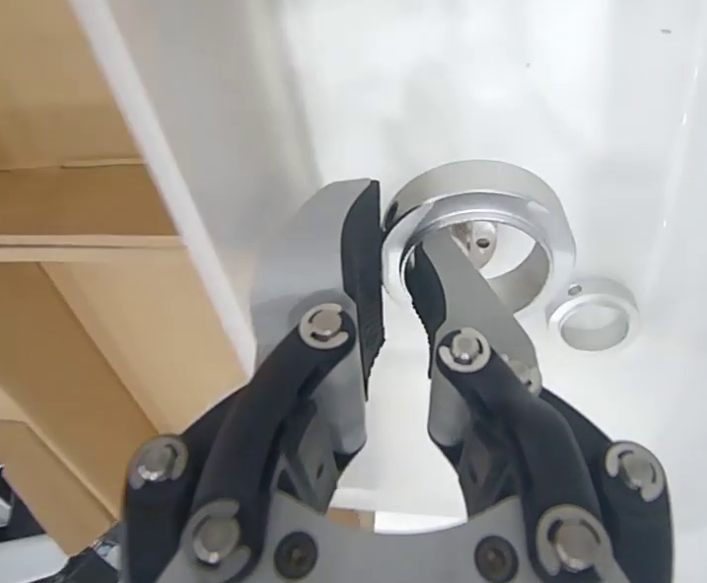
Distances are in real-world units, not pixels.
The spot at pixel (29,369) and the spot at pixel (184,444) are 343 millimeters apart.
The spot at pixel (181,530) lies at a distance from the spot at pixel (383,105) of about 187 millimeters.
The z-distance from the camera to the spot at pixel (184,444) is 82 millimeters.
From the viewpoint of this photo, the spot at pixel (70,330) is 376 millimeters away.
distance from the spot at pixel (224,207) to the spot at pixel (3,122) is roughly 177 millimeters
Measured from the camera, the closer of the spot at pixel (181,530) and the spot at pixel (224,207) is the spot at pixel (181,530).
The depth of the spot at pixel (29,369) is 356 millimeters.
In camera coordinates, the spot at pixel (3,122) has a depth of 266 millimeters.
